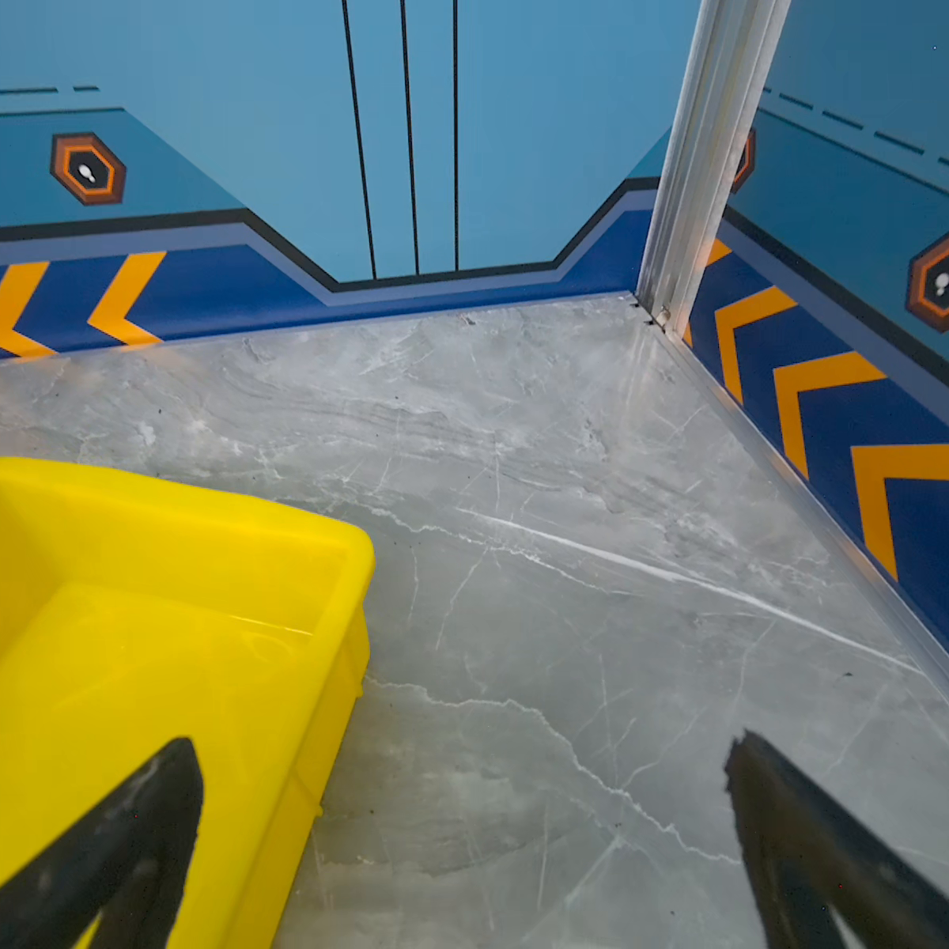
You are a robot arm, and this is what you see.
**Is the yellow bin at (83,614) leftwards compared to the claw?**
Yes.

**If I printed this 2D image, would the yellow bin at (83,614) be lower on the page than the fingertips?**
No.

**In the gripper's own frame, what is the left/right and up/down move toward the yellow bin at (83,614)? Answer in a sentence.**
Move 17.9 centimetres left and 8.9 centimetres down.

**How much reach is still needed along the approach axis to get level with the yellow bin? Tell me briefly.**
13.6 centimetres from the fingertips.

